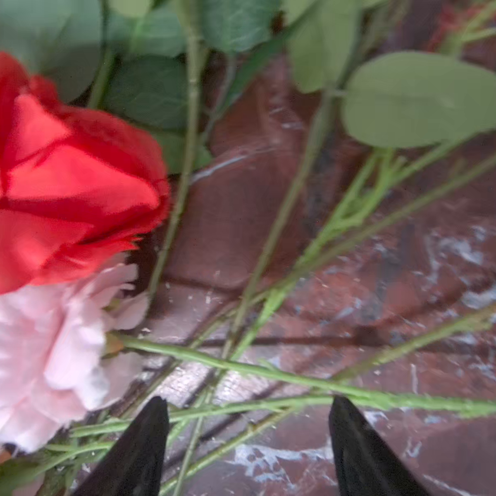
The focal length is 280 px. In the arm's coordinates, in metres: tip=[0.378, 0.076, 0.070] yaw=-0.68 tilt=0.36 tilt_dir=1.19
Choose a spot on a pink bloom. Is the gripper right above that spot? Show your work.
Pink bloom: pixel (31, 351)
Where the gripper would land: (255, 332)
Error right in the image ≈ -0.077 m
Error up in the image ≈ 0.015 m, ignoring height (the point only appears below the landing spot because of the viewpoint)
Image right, in the arm's axes = (cos(yaw), sin(yaw)) = (cos(-0.68), sin(-0.68)) = (0.778, -0.629)
Image up, in the arm's axes = (-sin(yaw), cos(yaw)) = (0.629, 0.778)
Move = error right × image right + error up × image up = -0.077 × (0.778, -0.629) + 0.015 × (0.629, 0.778) = (-0.050, 0.060) m
Target = tip + move = (0.378, 0.076) + (-0.050, 0.060) = (0.328, 0.136) m
Length of the move = √((-0.050)² + 0.060²) = 0.078 m
Lined up (within 0.02 m)? 0.078 ≥ 0.02, so no
